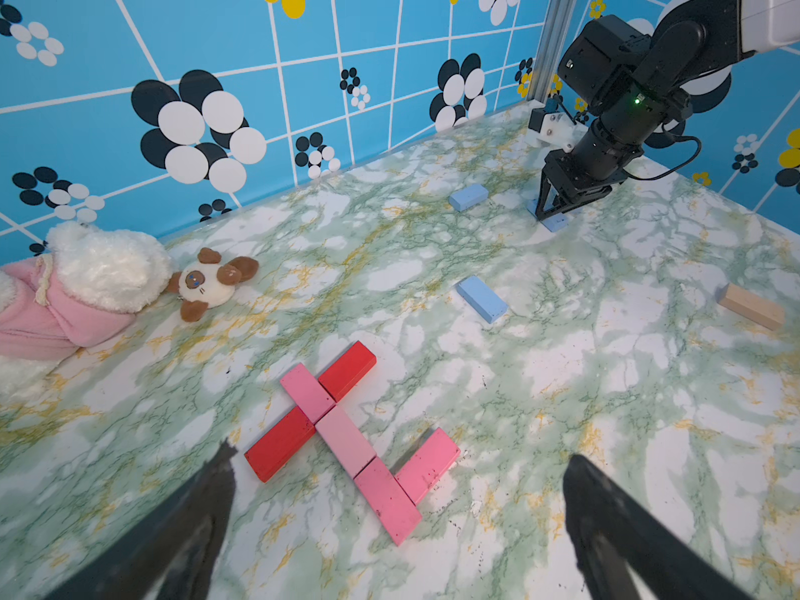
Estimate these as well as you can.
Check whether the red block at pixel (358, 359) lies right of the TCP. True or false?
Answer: False
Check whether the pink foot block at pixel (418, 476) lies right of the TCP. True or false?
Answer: True
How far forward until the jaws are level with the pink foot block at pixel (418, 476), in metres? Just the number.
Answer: 0.135
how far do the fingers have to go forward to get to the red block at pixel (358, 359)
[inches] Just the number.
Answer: 9.4
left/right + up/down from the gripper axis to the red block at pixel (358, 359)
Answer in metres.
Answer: 0.038 left / 0.154 down
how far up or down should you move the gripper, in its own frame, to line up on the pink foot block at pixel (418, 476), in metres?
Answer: 0.197 down
